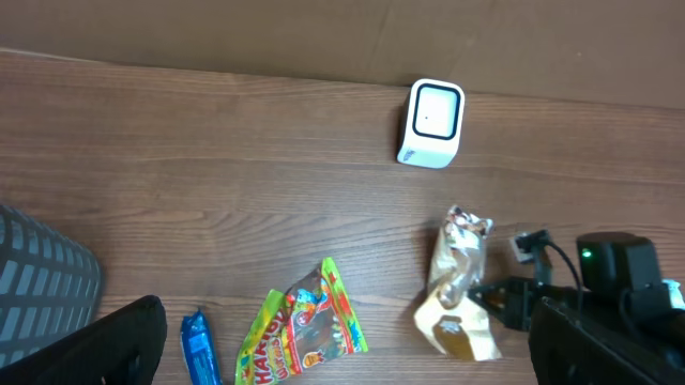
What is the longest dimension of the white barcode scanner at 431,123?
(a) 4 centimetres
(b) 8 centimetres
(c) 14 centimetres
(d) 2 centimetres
(c) 14 centimetres
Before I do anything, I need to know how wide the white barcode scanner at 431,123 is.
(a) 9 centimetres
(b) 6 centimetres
(a) 9 centimetres
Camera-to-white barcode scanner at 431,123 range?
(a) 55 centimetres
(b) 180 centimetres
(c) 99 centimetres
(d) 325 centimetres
(a) 55 centimetres
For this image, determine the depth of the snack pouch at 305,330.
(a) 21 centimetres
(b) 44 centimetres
(b) 44 centimetres
